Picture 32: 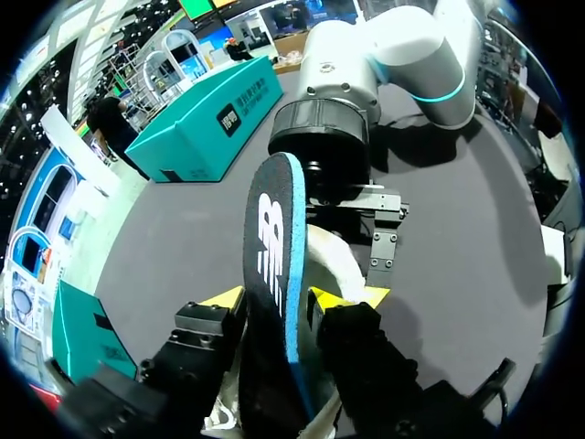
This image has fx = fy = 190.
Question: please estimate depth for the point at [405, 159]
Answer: approx. 0.244m

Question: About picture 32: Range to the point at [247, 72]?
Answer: approx. 0.341m

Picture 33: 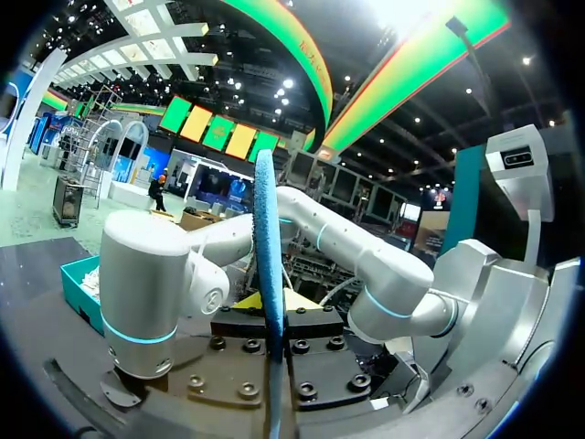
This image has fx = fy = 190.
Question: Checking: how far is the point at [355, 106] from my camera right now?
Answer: approx. 3.948m

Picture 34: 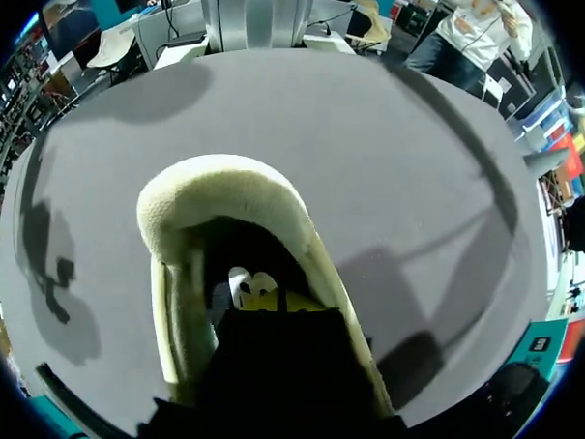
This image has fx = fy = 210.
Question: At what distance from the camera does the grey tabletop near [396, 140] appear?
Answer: approx. 0.207m

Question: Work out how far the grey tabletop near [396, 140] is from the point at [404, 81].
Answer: approx. 0.173m

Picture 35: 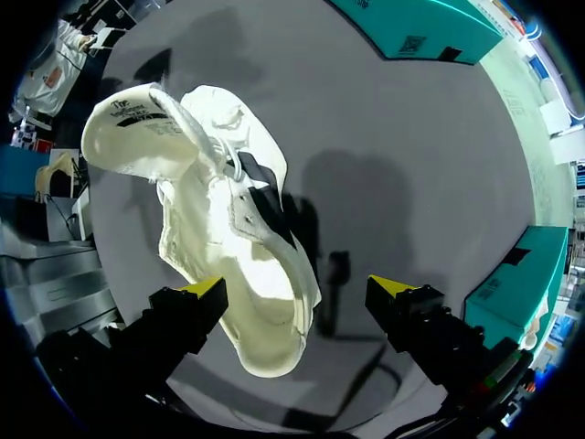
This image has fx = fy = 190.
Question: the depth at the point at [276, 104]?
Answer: approx. 0.214m

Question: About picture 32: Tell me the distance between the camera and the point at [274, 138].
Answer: approx. 0.113m

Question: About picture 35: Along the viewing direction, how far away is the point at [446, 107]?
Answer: approx. 0.204m

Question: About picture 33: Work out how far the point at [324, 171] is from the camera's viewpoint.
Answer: approx. 2.308m

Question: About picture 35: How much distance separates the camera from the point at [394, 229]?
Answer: approx. 0.207m

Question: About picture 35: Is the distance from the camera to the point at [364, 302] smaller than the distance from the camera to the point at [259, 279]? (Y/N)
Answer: N

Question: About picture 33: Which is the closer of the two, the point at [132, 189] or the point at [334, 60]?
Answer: the point at [334, 60]

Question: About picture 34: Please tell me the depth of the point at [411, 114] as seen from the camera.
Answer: approx. 0.228m

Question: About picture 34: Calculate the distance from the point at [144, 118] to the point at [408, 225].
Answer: approx. 0.323m

